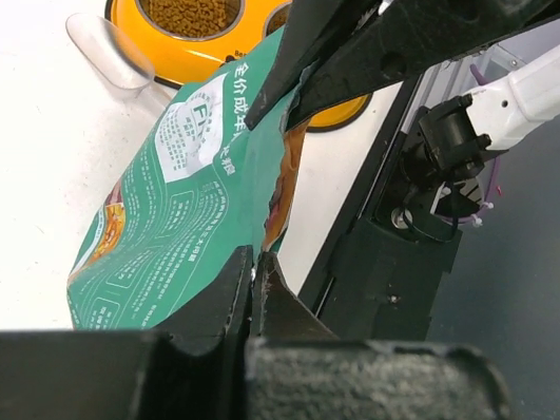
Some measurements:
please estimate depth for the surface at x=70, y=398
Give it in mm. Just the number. 30
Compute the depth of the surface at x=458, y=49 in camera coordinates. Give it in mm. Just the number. 98
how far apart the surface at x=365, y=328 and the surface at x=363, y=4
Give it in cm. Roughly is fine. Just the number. 44
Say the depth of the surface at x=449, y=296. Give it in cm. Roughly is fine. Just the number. 54
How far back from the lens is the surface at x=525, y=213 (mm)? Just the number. 612
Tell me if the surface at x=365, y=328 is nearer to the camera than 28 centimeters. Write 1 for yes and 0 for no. 0
